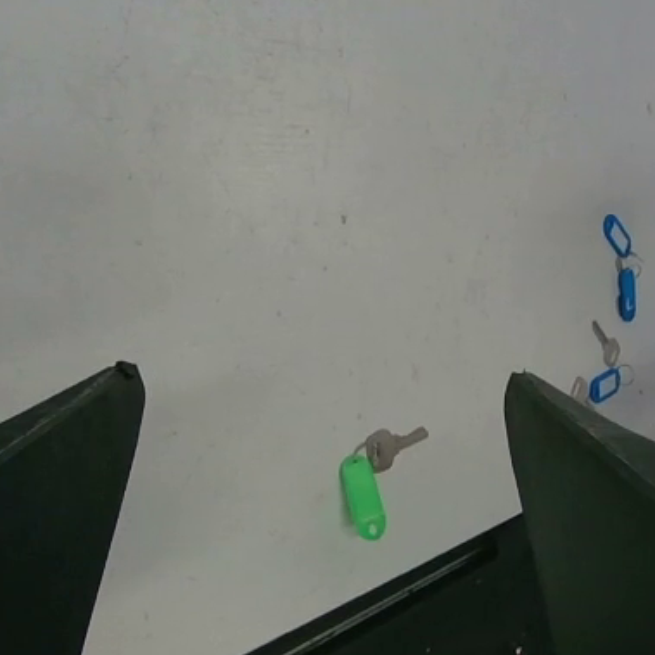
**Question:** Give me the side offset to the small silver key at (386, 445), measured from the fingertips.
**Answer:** right 3.0 cm

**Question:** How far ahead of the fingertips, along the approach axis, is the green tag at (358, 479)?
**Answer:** roughly 8.7 cm

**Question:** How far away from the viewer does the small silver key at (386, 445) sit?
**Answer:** roughly 41.0 cm

